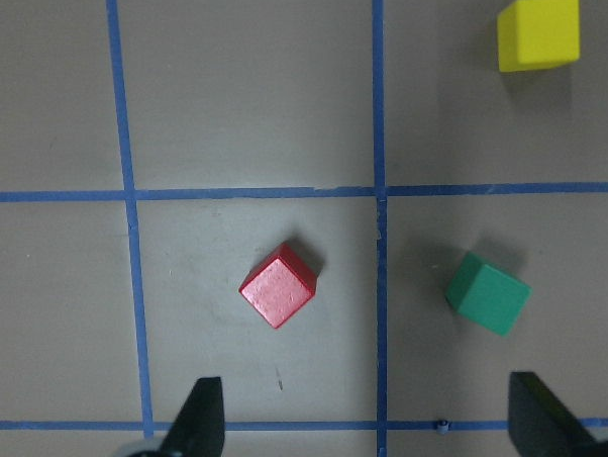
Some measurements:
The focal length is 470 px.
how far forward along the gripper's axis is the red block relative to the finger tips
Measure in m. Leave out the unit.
0.247
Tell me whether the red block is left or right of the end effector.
left
